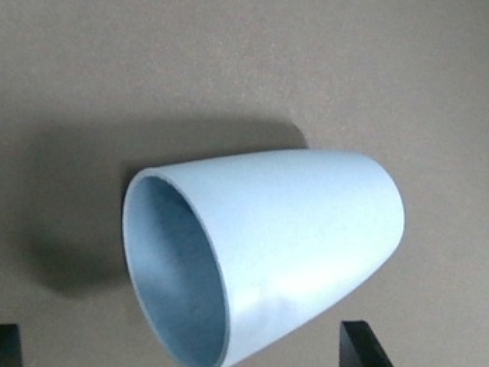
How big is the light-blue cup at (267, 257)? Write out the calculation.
Actual size ≈ 12.7 cm
Edge pixels: (132, 279), (400, 237)
Size in pixels = √((400 − 132)² + (279 − 237)²) = 271 px
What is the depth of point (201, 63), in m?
0.222
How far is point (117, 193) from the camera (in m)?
0.223
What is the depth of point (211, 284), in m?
0.247
